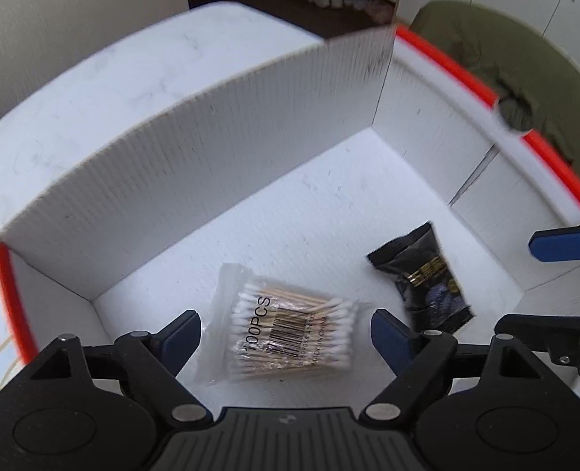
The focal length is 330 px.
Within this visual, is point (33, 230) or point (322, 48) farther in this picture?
point (322, 48)

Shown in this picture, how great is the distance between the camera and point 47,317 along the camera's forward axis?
12.6 cm

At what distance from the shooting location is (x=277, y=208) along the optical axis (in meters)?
0.239

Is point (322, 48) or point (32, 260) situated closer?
point (32, 260)

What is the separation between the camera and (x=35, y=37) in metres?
0.634

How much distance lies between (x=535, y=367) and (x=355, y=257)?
0.532ft

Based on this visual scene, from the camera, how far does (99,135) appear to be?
0.898 feet

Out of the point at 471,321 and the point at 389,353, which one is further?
the point at 471,321

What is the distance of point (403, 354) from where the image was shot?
0.109 metres

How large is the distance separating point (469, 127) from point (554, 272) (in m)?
0.118

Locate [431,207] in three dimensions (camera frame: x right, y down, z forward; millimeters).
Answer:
(112, -23, 245)

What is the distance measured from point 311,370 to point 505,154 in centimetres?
18.0

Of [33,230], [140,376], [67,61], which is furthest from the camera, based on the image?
[67,61]

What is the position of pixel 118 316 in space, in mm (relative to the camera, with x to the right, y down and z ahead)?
(-117, 55, 200)

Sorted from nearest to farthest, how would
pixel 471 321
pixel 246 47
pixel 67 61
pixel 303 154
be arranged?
1. pixel 471 321
2. pixel 303 154
3. pixel 246 47
4. pixel 67 61

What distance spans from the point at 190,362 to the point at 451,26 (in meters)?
0.586

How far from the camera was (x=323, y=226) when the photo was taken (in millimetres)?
235

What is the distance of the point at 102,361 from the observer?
7.9cm

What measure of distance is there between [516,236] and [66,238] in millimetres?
285

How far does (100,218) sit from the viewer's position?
15.8 centimetres

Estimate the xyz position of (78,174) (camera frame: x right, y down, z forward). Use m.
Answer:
(-0.098, -0.028, 0.129)

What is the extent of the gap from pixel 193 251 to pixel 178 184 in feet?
0.187

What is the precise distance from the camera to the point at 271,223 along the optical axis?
0.768 ft
